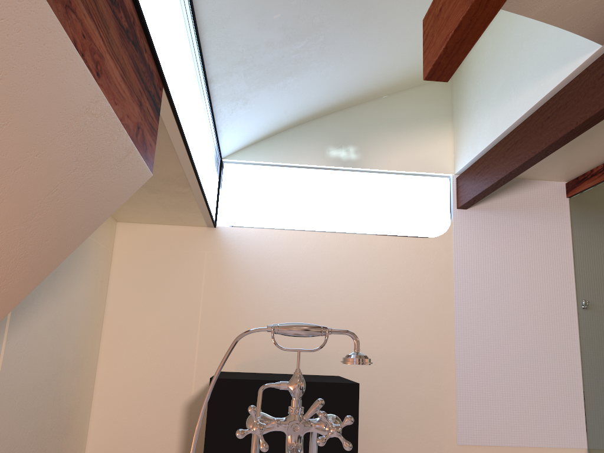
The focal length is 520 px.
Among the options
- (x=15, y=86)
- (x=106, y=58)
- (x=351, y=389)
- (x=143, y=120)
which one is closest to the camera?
(x=15, y=86)

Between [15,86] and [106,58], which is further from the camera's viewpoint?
[106,58]

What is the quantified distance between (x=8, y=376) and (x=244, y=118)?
2.36m

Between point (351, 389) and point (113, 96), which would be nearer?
point (113, 96)

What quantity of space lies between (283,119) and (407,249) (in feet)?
4.96

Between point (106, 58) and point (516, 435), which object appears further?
point (516, 435)

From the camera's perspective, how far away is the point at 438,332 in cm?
431

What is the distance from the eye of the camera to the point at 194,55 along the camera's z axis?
9.44 ft

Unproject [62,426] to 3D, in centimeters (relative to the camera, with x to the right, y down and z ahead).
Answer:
(-156, 117, 341)

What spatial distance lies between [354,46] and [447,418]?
2.94m

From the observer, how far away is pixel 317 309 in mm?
4269

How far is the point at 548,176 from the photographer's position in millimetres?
4579

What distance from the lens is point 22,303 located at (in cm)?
268

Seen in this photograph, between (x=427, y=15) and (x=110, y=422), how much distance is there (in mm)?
3532

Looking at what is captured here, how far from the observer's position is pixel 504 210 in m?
4.59

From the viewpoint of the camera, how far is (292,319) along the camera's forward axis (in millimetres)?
4232

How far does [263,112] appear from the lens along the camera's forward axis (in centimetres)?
405

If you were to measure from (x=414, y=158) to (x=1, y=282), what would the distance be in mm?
3744

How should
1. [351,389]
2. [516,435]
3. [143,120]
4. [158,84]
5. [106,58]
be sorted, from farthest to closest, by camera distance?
[516,435] → [351,389] → [158,84] → [143,120] → [106,58]

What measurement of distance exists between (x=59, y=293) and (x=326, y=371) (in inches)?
81.8

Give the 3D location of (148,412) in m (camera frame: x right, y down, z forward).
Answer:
(-1.18, 1.27, 4.01)

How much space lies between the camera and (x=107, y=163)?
1.55 m

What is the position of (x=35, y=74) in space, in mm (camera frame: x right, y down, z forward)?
(-539, -349, 1055)
